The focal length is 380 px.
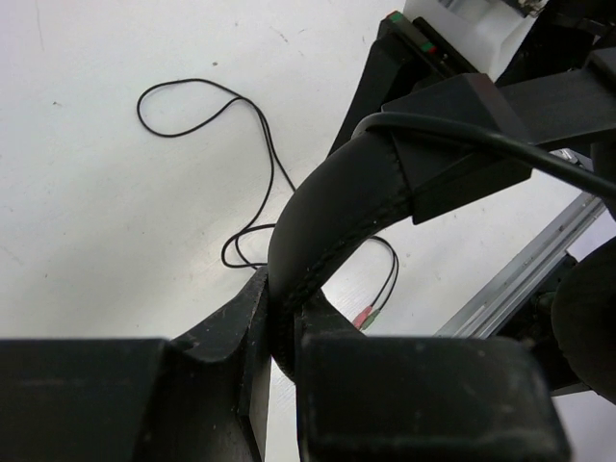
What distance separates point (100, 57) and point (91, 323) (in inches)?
13.29

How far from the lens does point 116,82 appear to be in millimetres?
484

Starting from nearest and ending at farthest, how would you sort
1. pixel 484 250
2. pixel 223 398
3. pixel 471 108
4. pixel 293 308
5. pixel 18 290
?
1. pixel 223 398
2. pixel 471 108
3. pixel 293 308
4. pixel 18 290
5. pixel 484 250

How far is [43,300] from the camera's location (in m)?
0.420

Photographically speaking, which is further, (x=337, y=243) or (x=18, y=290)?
(x=18, y=290)

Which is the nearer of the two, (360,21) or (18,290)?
(18,290)

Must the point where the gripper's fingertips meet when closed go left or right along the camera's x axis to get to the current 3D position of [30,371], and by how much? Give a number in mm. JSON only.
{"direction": "left", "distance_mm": 18}

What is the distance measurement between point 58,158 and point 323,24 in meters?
0.417

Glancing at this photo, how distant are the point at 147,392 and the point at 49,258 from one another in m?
0.484

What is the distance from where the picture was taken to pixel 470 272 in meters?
0.547

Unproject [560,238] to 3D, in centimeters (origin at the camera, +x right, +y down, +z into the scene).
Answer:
(41.4, 0.6, 59.6)

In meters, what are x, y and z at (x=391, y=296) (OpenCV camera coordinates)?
(0.123, 0.085, 0.513)

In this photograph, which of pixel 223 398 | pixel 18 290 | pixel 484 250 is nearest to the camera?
pixel 223 398

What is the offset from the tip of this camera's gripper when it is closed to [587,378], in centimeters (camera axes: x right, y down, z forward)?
(12.4, 4.3, 0.5)

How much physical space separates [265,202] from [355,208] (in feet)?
1.361

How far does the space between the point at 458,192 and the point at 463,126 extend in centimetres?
1.4

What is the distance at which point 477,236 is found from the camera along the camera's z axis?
0.561 meters

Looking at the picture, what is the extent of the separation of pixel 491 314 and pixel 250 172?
39.3 centimetres

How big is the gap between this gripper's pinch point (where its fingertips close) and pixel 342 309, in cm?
36.0

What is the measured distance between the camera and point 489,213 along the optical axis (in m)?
0.573

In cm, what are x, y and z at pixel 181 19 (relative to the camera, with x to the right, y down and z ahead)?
(-16.6, -29.8, 52.0)

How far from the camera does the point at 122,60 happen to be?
0.491m

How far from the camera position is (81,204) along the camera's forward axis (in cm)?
44.8

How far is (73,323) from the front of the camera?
42.3 cm

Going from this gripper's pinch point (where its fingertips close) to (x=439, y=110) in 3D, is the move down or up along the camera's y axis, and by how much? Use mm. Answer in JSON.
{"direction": "up", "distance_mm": 45}

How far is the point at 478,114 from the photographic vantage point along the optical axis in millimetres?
79

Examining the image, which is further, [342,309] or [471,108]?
[342,309]
